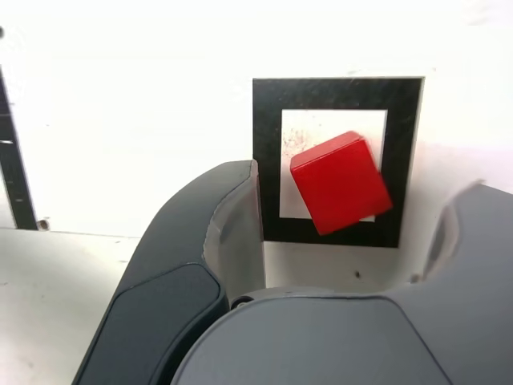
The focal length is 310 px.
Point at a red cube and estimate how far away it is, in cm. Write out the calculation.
Location: (335, 174)
Opposite edges: (303, 198), (376, 167)
Apparent size = √((376 − 303)² + (198 − 167)²) = 79 px
Actual size ≈ 4.0 cm
Distance = focal length × actual size ÷ apparent size = 310 × 4.0 ÷ 79 = 15.7 cm
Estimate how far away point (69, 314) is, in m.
0.26
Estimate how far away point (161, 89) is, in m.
0.20
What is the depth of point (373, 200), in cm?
16.5
